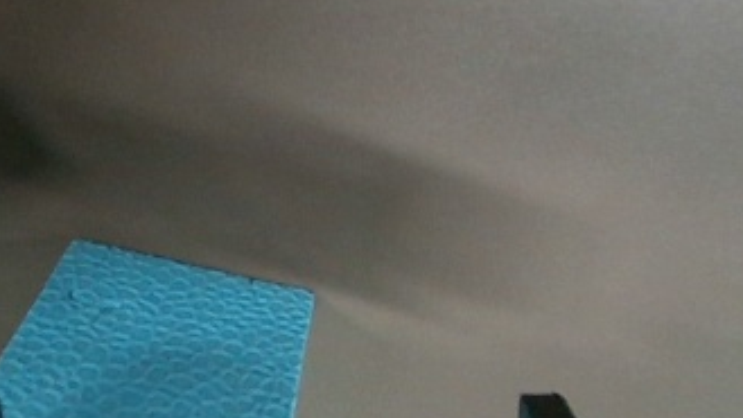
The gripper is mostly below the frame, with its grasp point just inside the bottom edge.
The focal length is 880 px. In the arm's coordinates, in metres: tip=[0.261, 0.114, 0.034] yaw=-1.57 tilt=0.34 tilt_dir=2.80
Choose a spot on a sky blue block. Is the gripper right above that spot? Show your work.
Sky blue block: pixel (147, 378)
Spot straight below the gripper: (293, 271)
Error right in the image ≈ -0.024 m
Error up in the image ≈ -0.001 m
Image right, in the arm's axes = (cos(yaw), sin(yaw)) = (cos(-1.57), sin(-1.57)) = (0.001, -1.000)
Image up, in the arm's axes = (-sin(yaw), cos(yaw)) = (1.000, 0.001)
Move = error right * image right + error up * image up = -0.024 * (0.001, -1.000) + (-0.001) * (1.000, 0.001) = (-0.001, 0.024) m
Goal = tip + move = (0.261, 0.114) + (-0.001, 0.024) = (0.260, 0.138) m
Length of the move = sqrt((-0.001)^2 + 0.024^2) = 0.024 m
Lined up (within 0.02 m)? 0.024 >= 0.02, so no
